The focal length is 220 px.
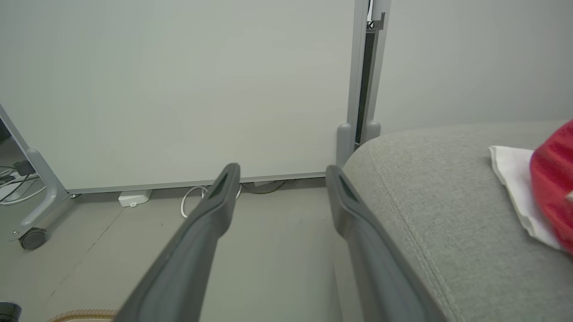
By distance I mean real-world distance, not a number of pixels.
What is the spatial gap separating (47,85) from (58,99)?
41 mm

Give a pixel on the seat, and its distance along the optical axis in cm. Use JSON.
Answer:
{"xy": [425, 196], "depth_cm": 20.8}

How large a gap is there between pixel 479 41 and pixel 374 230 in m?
0.688

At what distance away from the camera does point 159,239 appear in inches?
24.57

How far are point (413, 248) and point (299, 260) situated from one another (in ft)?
1.348

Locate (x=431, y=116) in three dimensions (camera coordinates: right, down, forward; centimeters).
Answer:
(41.6, -12.7, 60.7)

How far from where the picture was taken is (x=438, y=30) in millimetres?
488

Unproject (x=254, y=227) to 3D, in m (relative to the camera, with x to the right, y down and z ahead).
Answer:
(-0.088, 0.196, 0.639)

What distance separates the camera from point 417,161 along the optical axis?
252mm

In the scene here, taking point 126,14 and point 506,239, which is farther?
point 126,14

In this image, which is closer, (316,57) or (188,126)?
(316,57)

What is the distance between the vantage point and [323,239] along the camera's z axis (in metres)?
0.587

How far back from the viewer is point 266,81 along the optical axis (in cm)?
55.0

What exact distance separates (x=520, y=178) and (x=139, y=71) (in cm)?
70.3

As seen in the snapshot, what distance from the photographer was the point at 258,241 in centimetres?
60.0

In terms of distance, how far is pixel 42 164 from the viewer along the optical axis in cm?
66.7

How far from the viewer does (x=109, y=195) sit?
2.675 feet

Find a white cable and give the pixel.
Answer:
(182, 205)

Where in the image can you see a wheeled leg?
[33, 237]

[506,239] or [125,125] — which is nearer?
[506,239]

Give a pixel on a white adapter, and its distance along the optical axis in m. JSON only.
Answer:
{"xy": [131, 197], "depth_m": 0.748}
